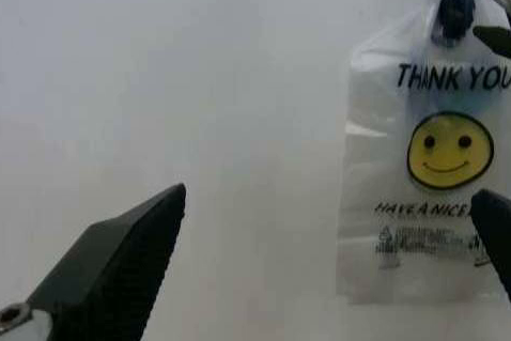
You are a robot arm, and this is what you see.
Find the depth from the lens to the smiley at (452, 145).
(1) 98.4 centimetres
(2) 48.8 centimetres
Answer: (2) 48.8 centimetres
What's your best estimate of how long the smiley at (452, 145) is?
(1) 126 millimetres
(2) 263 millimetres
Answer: (1) 126 millimetres
